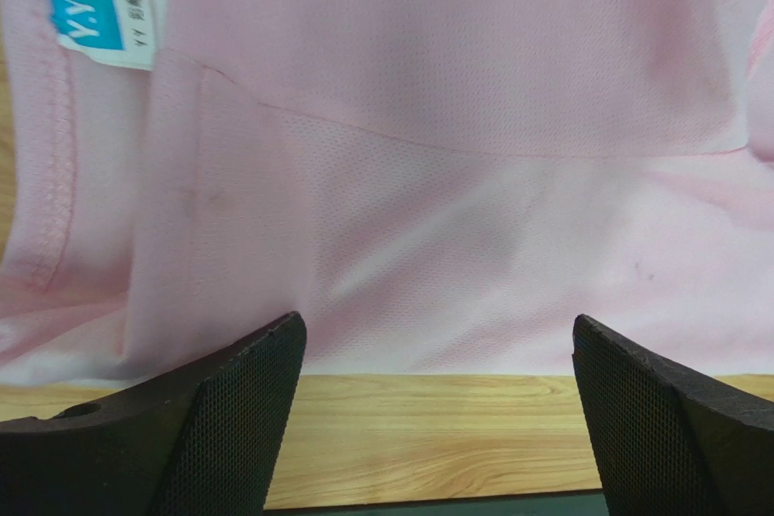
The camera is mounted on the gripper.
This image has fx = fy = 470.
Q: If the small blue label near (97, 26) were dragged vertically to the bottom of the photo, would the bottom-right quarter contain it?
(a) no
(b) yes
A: (a) no
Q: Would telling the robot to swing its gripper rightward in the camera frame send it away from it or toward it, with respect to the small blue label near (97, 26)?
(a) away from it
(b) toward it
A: (a) away from it
